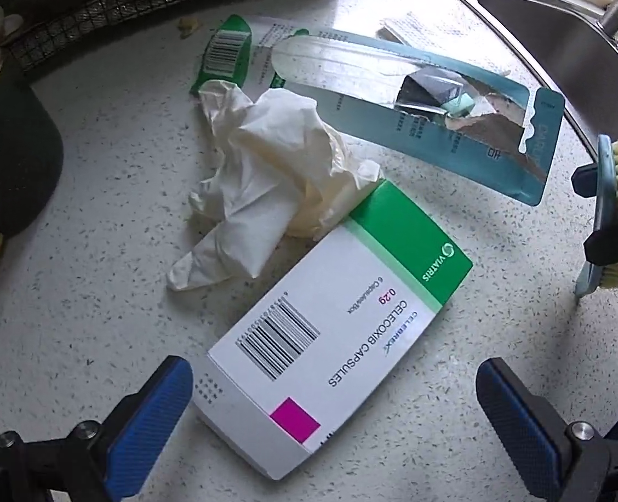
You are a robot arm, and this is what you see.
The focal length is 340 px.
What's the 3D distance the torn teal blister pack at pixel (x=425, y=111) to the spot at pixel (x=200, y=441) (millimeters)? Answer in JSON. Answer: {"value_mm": 231}
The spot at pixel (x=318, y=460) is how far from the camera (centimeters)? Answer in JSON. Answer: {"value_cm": 15.2}
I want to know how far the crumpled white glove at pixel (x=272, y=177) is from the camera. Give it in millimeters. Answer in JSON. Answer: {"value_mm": 150}
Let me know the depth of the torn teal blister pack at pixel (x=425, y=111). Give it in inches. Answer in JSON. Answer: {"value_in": 7.3}
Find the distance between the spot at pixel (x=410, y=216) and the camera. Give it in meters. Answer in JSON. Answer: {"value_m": 0.162}
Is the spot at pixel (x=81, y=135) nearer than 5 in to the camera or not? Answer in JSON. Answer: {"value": false}
